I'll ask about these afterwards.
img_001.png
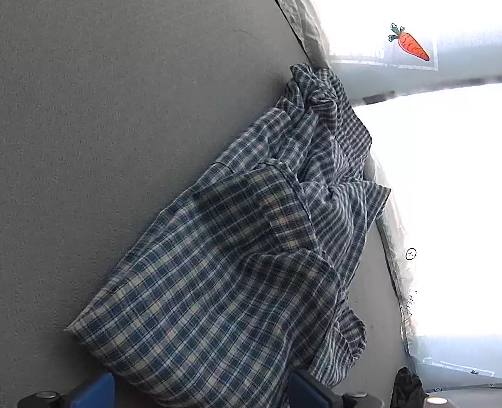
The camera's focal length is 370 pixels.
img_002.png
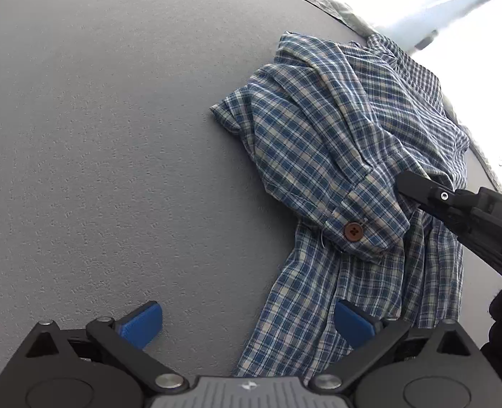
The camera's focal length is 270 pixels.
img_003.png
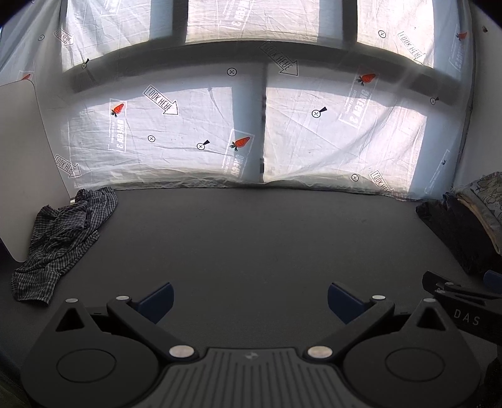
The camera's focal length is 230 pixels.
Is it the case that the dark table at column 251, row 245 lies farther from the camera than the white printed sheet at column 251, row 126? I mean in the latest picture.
Nope.
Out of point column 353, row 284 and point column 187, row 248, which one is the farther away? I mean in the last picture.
Point column 187, row 248.
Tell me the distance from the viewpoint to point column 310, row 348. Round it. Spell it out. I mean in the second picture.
Sixteen centimetres.
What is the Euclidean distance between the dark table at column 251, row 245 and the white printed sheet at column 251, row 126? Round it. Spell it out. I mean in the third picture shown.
Thirty-nine centimetres.
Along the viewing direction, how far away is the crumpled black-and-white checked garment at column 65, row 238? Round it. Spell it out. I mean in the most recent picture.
Forty-nine centimetres.
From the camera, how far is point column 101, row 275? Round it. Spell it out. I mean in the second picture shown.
Fourteen centimetres.
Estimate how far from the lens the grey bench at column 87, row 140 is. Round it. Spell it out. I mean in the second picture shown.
Sixteen centimetres.
